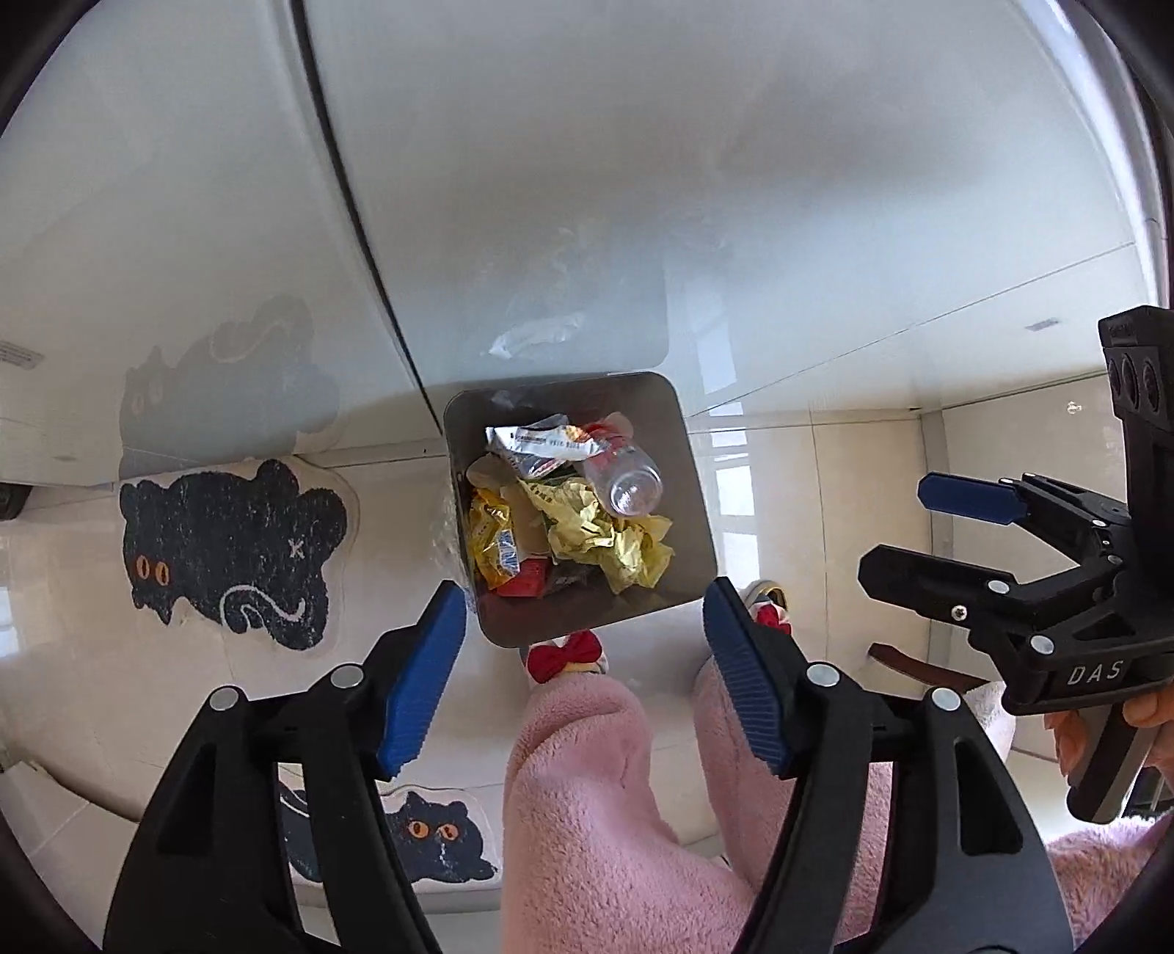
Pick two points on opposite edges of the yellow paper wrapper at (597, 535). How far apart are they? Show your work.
True size ≈ 13.3 cm
Edges: (535, 506), (666, 567)
Size in pixels = sqrt((666 - 535)^2 + (567 - 506)^2) = 145 px
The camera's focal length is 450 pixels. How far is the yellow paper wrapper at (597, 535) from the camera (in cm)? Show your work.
Depth = focal length * true size / size in pixels = 450 * 13.3 / 145 = 41.3 cm
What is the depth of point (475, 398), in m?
0.371
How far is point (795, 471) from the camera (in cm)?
84.4
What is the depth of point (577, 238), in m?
0.161
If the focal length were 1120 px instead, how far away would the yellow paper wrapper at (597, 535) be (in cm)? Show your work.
Depth = focal length * true size / size in pixels = 1120 * 13.3 / 145 = 102.7 cm
